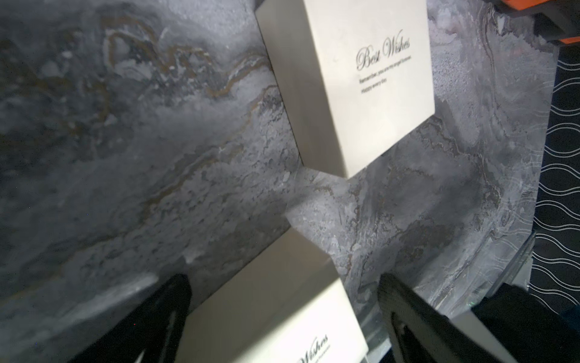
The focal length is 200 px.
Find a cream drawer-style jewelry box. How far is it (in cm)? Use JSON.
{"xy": [349, 53], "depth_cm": 8.4}
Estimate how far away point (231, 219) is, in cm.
10.6
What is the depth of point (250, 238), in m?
0.113
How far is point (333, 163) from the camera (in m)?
0.098
